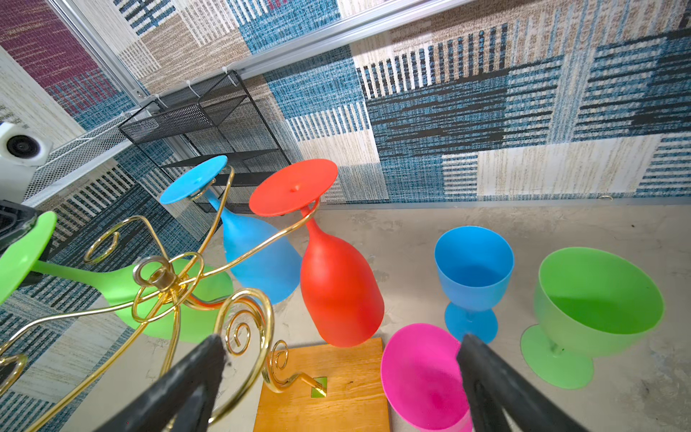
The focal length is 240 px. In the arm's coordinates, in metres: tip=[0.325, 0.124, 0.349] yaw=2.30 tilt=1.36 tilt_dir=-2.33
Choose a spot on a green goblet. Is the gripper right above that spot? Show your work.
Green goblet: pixel (598, 300)
Spot straight below the gripper: below the image
Error right in the image ≈ 0.220 m
Error up in the image ≈ 0.105 m
Image right, in the arm's axes = (cos(yaw), sin(yaw)) = (cos(2.30), sin(2.30)) = (-0.666, 0.746)
Image up, in the arm's axes = (-sin(yaw), cos(yaw)) = (-0.746, -0.666)
Move = error right × image right + error up × image up = 0.220 × (-0.666, 0.746) + 0.105 × (-0.746, -0.666) = (-0.225, 0.094) m
Target = tip + move = (0.325, 0.124) + (-0.225, 0.094) = (0.100, 0.218) m
Length of the move = √((-0.225)² + 0.094²) = 0.244 m
Lined up (within 0.02 m)? 0.244 ≥ 0.02, so no
